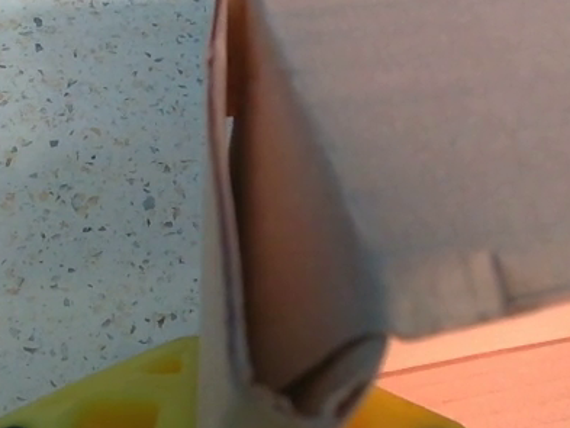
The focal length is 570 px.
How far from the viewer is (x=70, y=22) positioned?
0.668ft

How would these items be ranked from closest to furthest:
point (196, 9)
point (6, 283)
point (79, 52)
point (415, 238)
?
point (415, 238) < point (6, 283) < point (79, 52) < point (196, 9)

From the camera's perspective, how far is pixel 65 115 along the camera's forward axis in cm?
19.1

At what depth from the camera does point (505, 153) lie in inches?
2.69

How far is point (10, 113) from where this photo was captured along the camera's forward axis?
184mm

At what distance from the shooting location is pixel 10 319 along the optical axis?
0.163 metres

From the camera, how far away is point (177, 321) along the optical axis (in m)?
0.179

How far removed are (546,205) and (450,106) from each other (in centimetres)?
1.6

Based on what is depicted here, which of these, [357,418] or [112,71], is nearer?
[357,418]

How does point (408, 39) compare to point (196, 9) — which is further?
point (196, 9)

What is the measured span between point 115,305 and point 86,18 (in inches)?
4.40

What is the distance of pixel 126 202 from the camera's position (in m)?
0.187

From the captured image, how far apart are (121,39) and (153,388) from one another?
6.61 inches

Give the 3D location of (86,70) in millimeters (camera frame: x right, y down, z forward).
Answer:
(-73, -53, 199)

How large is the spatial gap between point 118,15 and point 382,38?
0.545ft

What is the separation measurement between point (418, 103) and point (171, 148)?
14.1 centimetres

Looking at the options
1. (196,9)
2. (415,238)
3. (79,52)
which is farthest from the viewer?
(196,9)

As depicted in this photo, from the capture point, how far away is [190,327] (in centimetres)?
18.0

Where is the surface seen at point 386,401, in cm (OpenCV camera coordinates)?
(1.2, 2.3, 7.3)

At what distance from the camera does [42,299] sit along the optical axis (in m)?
0.168

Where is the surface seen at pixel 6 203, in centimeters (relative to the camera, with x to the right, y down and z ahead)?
(-9.0, -0.3, 17.4)

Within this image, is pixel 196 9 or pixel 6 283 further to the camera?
pixel 196 9

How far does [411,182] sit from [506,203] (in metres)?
0.011
